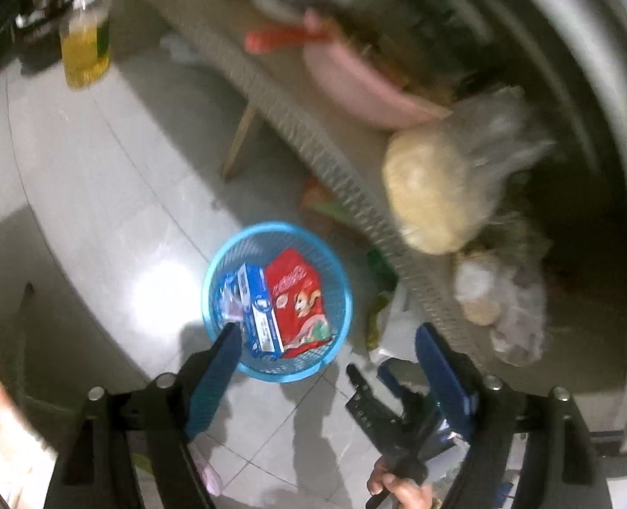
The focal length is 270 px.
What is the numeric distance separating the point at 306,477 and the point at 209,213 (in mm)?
731

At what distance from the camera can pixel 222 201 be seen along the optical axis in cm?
60.6

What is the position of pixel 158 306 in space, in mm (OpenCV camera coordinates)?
(-327, 107, 490)

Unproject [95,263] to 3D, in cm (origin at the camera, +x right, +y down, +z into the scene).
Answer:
(-46.9, 1.7, 43.2)

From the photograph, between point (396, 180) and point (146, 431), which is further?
point (396, 180)

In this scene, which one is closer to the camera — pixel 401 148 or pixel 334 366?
pixel 401 148

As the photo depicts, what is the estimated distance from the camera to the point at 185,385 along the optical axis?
68mm

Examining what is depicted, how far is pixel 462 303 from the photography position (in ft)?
1.209

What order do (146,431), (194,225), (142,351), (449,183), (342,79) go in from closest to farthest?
(146,431)
(342,79)
(449,183)
(142,351)
(194,225)

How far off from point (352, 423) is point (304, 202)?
60.7cm

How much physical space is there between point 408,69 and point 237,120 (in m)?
0.533

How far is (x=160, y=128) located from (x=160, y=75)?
0.719 feet

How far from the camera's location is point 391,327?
22.32 inches

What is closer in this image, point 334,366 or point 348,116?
point 348,116

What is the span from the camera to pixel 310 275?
499 millimetres

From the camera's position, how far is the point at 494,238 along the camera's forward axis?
0.385m

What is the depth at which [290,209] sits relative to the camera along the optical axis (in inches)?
26.89

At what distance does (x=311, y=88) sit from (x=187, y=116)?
45.4 centimetres

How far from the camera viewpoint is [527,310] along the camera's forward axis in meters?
0.362

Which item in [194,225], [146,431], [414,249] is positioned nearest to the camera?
[146,431]

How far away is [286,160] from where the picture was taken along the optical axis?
71.2 centimetres

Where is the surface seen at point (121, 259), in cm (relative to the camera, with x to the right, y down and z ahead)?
(-41.2, 0.8, 46.8)

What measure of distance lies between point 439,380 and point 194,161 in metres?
0.672
